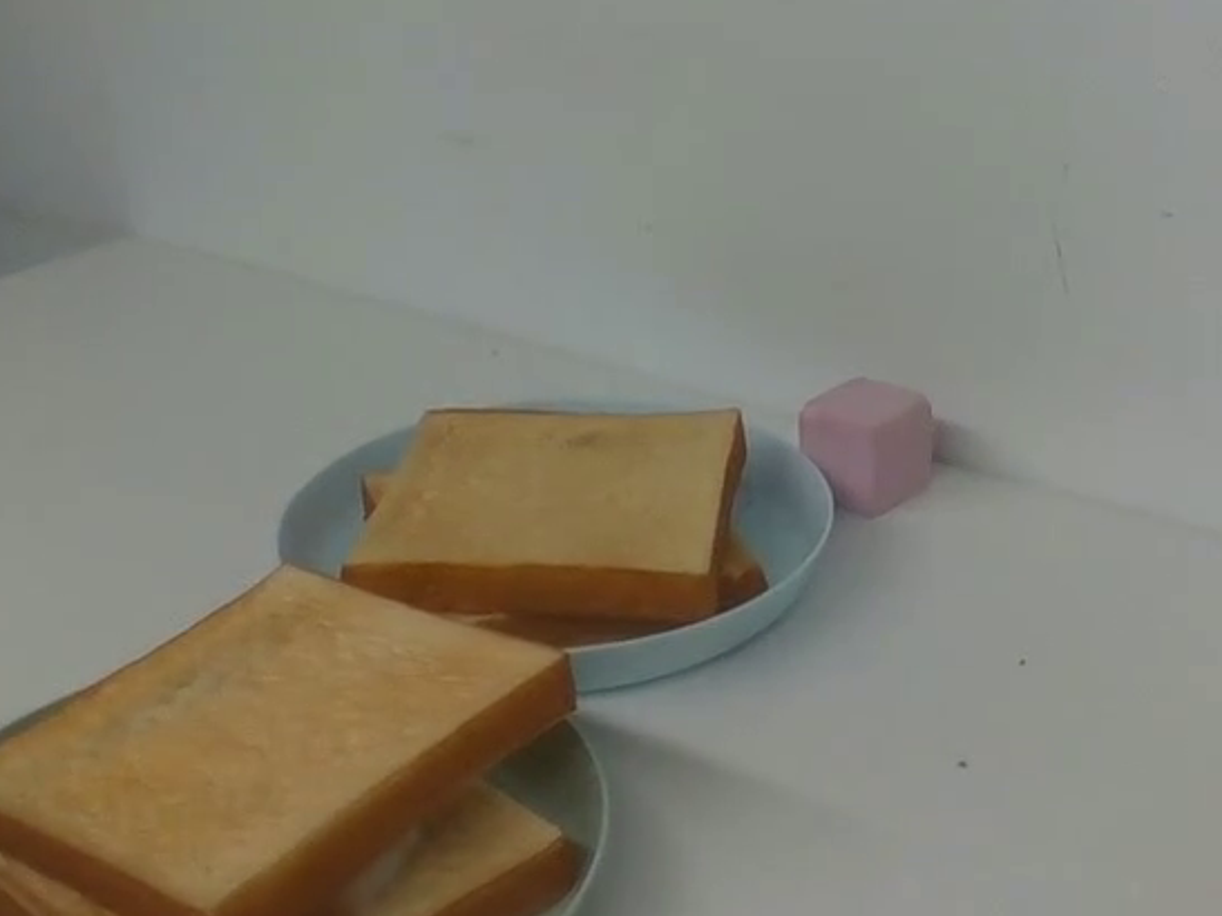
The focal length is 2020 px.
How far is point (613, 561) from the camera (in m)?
0.61
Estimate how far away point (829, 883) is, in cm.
52.2
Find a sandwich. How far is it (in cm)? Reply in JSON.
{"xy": [557, 512], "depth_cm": 64.1}
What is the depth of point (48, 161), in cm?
106.8
